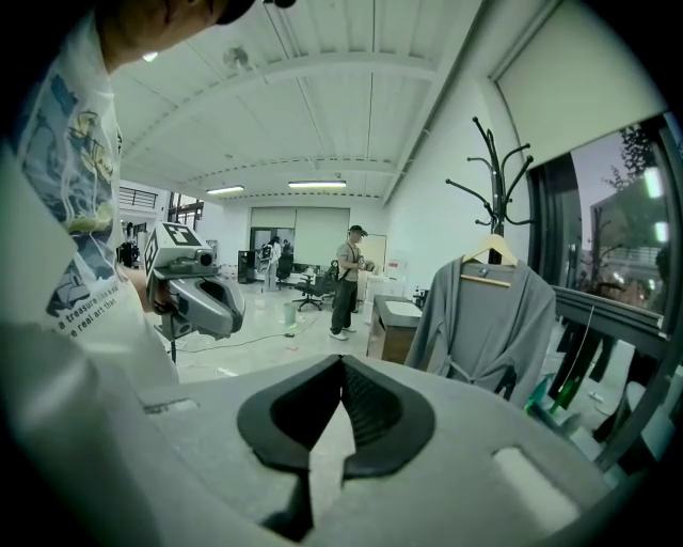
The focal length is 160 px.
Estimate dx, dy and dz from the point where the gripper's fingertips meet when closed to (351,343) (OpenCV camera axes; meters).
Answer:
(0.128, 0.884, 1.929)

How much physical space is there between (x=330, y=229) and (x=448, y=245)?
346.4 cm

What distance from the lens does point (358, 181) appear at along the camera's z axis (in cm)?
336.4

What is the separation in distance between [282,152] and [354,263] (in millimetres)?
2403

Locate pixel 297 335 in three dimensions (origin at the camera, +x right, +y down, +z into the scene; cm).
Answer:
(-61.9, 86.4, 208.1)

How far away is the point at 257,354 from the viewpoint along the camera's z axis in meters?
1.555

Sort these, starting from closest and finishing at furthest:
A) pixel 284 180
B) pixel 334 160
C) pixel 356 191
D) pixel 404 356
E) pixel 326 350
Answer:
pixel 404 356
pixel 326 350
pixel 334 160
pixel 284 180
pixel 356 191

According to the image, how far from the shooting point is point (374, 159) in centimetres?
251.7

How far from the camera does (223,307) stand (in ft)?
0.491

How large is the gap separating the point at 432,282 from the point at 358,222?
12.377 feet

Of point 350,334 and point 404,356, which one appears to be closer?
point 404,356

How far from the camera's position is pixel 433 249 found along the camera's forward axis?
144.1 cm

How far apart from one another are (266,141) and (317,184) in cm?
124.8

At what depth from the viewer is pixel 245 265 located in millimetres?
4340

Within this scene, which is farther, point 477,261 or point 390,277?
point 390,277

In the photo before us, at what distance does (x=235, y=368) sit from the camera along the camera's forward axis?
1.263m

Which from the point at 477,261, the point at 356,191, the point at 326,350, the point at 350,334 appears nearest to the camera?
the point at 477,261

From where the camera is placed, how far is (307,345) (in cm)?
189.0

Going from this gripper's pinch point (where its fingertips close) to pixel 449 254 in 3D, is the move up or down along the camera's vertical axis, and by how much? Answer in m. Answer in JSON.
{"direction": "up", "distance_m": 0.199}

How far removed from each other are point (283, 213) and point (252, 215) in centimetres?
102.3

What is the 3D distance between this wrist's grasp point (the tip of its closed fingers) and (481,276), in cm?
58.4

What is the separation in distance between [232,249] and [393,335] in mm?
5191

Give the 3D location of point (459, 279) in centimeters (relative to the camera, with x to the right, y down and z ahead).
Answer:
(43.2, 2.4, 52.0)

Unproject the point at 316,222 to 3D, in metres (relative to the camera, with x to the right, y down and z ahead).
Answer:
(-0.716, -1.378, 4.289)

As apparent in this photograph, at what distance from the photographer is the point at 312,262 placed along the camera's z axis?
4419mm

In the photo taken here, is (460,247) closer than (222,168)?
Yes

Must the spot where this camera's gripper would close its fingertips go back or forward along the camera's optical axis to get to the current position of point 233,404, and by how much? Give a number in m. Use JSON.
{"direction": "back", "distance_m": 0.067}
